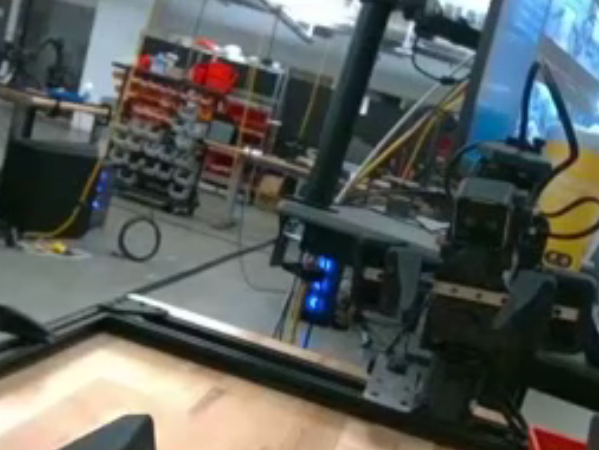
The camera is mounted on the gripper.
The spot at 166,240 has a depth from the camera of 189 inches.
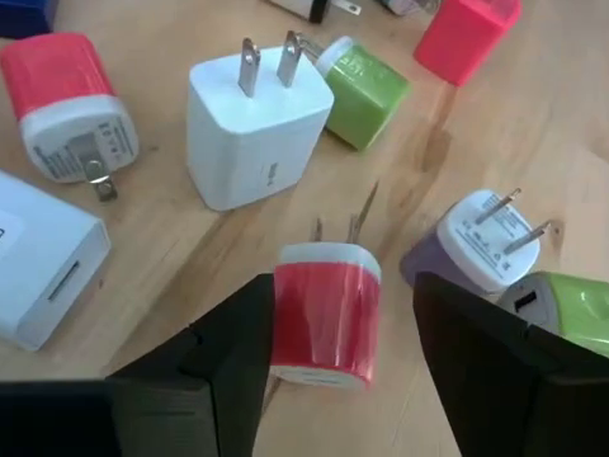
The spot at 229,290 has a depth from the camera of 5 inches.
